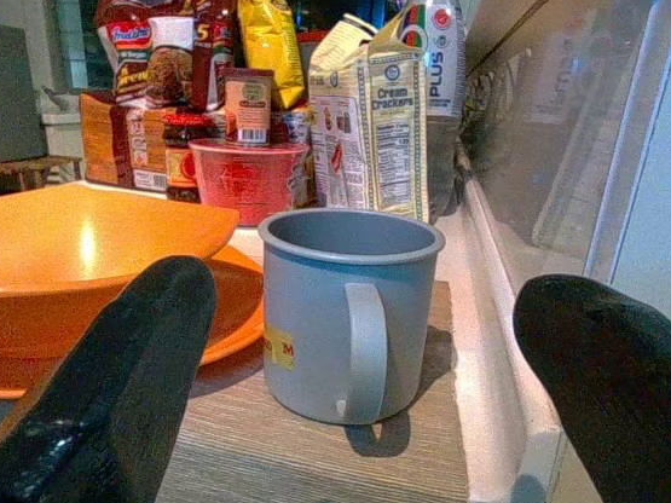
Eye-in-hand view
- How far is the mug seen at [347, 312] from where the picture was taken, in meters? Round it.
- I'd say 0.18 meters.
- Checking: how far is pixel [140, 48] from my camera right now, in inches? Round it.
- Roughly 25 inches from the viewpoint.
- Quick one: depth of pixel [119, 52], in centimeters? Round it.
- Close to 63 centimeters.
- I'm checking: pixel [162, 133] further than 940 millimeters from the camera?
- no
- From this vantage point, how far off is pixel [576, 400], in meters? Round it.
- It's about 0.09 meters away.
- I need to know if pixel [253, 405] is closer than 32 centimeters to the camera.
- yes
